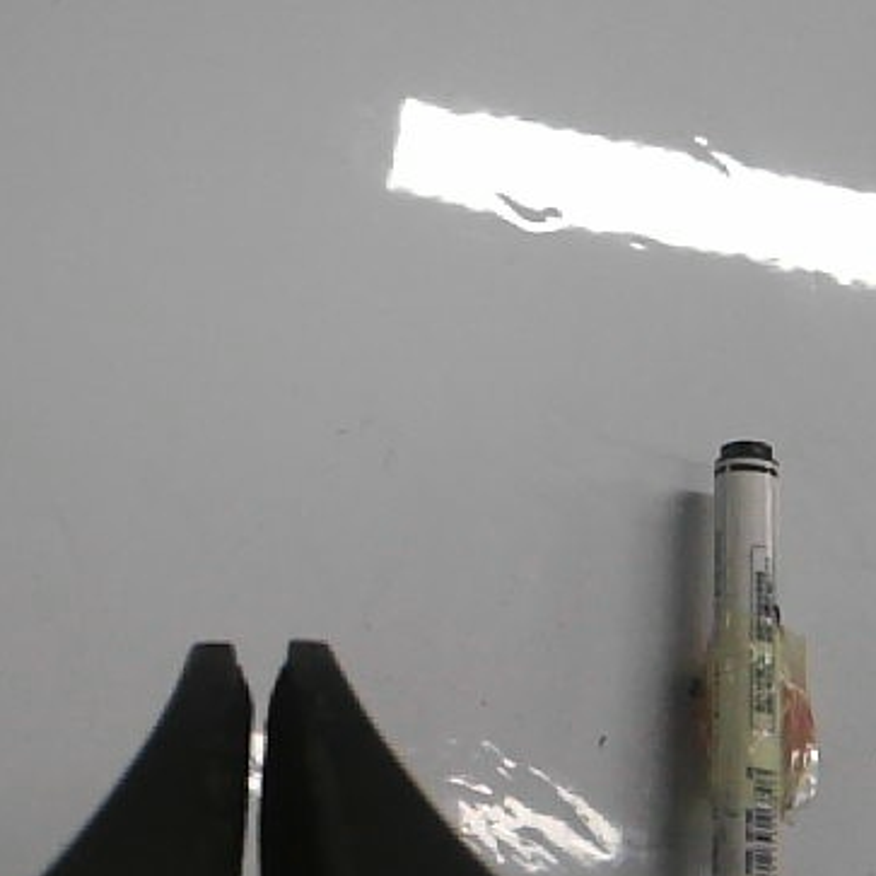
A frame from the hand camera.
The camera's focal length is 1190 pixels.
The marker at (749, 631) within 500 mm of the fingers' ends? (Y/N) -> Y
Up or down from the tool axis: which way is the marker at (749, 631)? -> down
